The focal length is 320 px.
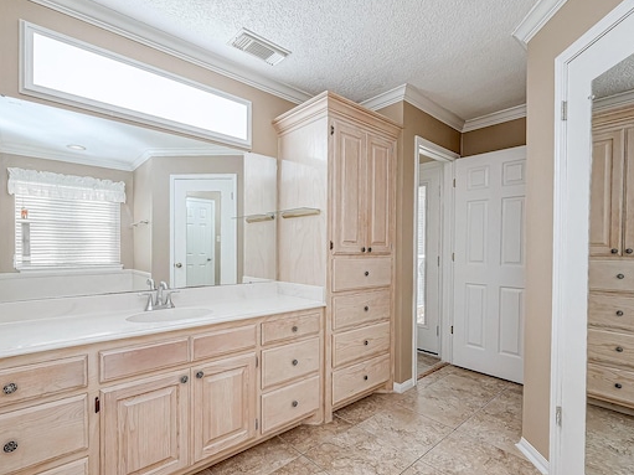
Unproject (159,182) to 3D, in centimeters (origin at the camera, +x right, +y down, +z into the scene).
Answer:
(-104, -36, 213)

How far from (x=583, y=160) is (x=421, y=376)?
7.75ft

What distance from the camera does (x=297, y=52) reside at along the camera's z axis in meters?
2.27

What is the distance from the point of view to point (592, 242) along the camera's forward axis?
1.49 m

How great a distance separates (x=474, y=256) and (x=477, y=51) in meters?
1.86

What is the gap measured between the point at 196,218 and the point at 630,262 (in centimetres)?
237

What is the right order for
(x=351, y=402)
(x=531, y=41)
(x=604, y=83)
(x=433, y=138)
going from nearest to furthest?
1. (x=604, y=83)
2. (x=531, y=41)
3. (x=351, y=402)
4. (x=433, y=138)

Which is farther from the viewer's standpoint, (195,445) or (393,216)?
(393,216)

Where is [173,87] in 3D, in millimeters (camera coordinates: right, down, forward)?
(-968, -1004, 2185)

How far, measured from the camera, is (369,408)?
8.24ft

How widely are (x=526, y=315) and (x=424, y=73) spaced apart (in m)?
1.92

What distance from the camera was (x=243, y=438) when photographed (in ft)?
5.95

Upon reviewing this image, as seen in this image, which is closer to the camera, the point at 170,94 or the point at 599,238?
the point at 599,238

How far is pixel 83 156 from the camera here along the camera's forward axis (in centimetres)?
184

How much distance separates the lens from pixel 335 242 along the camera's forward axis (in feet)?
7.67

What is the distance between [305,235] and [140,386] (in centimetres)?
141

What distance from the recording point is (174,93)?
2.19 metres

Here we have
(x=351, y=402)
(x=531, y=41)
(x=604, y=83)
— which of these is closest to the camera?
(x=604, y=83)

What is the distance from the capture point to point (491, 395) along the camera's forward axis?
108 inches

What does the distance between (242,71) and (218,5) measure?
63 centimetres

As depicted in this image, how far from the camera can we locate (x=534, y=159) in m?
1.92

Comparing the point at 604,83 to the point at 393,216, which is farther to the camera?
the point at 393,216

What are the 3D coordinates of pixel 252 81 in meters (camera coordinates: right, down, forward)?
(-0.50, -1.21, 2.54)
